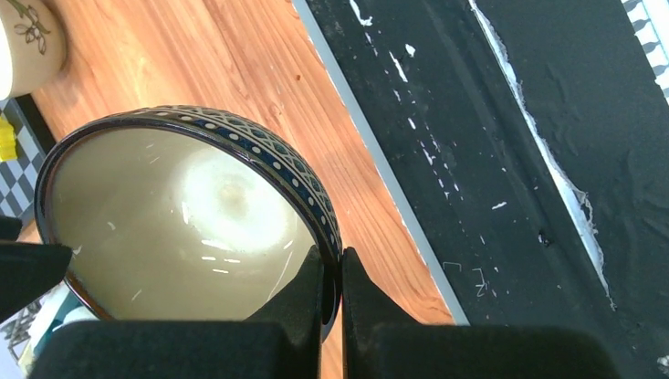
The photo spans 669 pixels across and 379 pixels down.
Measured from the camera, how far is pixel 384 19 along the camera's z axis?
0.768ft

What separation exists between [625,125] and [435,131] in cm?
9.4

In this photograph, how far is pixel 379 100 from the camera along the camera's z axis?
0.828 ft

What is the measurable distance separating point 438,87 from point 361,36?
5.8 centimetres

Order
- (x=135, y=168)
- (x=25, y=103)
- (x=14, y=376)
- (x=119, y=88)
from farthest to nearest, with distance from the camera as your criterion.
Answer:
1. (x=14, y=376)
2. (x=25, y=103)
3. (x=119, y=88)
4. (x=135, y=168)

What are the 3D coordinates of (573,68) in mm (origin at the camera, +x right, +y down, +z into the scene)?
(115, -58, 190)

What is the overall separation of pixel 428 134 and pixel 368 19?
78 millimetres

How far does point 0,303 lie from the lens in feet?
0.388

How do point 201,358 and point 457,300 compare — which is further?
point 457,300

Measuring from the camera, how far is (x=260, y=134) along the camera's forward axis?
0.125 m

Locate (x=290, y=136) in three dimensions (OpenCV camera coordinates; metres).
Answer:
(-0.033, -0.039, 0.297)

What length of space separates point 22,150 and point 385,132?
50.0cm

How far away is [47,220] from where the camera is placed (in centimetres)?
14.3

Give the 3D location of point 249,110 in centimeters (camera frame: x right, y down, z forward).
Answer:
(-6.6, -6.2, 31.0)

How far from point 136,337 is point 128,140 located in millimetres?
127

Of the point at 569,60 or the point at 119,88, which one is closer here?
the point at 569,60

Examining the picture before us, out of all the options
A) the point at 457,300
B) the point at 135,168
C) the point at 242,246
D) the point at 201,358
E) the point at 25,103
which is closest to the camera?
the point at 201,358

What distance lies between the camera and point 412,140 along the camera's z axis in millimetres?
249

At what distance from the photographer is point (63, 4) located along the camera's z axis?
0.396 metres

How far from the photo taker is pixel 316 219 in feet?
0.383

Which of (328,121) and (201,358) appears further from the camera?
(328,121)

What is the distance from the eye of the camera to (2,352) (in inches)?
24.24

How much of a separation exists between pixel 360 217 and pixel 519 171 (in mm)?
112
